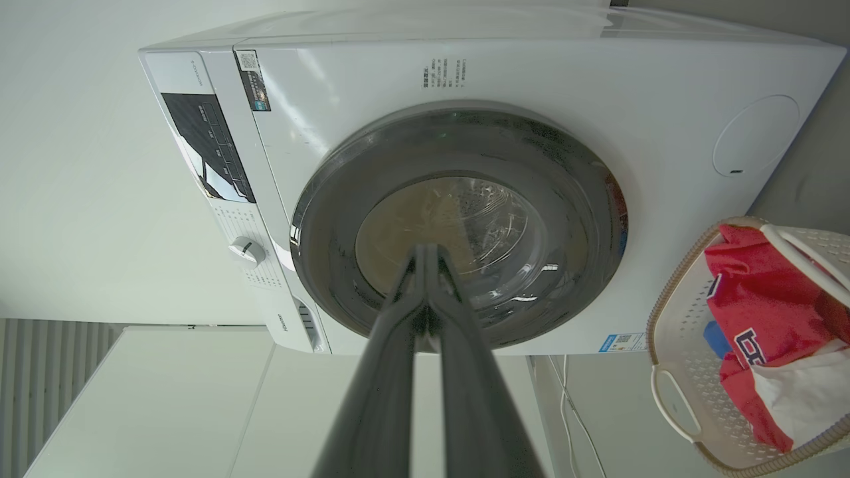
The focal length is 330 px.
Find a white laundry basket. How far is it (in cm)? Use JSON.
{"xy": [686, 360], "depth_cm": 51.6}
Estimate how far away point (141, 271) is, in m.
1.235
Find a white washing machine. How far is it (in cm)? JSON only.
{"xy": [541, 137], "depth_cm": 36.1}
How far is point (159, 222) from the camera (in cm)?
108.9
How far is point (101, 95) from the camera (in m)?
0.834
